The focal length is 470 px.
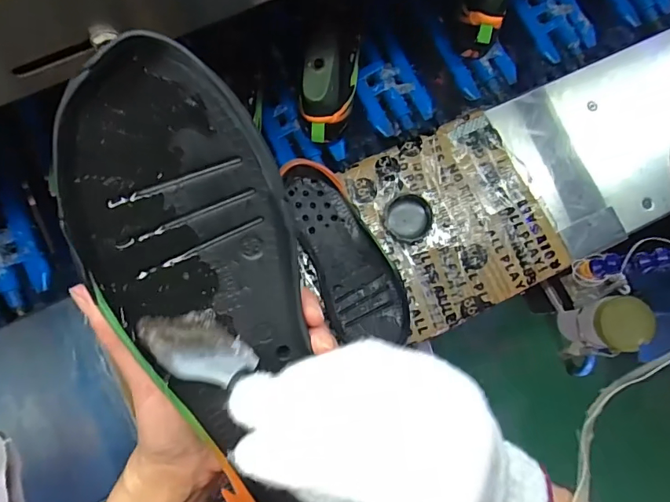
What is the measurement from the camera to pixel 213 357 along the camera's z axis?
9.34 inches

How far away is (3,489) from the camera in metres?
0.547

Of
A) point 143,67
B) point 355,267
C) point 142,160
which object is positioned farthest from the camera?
point 355,267

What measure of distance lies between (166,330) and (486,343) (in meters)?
1.282

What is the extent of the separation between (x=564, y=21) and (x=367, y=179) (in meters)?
0.400

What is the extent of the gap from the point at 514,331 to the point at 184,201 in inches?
49.56

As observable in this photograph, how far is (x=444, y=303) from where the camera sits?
0.596 m

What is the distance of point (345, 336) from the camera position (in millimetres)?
560

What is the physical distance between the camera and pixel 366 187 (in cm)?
61.2

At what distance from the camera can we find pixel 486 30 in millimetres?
586

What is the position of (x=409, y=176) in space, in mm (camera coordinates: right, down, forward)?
(99, -99, 619)

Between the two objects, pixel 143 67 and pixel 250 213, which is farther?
pixel 250 213

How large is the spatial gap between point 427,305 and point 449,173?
0.585 feet

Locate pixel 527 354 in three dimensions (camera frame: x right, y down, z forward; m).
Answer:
(0.543, 0.292, 1.301)

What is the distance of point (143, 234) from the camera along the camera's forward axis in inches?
9.29

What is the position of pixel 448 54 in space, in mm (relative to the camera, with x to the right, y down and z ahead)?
(165, -285, 674)

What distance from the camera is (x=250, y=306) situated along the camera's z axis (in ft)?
0.830

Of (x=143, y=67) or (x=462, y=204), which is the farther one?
(x=462, y=204)

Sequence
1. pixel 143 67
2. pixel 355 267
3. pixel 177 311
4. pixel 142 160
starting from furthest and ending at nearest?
pixel 355 267 → pixel 177 311 → pixel 142 160 → pixel 143 67

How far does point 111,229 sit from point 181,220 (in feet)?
0.105

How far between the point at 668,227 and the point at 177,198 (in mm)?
1107

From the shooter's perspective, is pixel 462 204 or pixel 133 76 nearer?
pixel 133 76

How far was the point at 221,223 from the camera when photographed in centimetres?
24.0
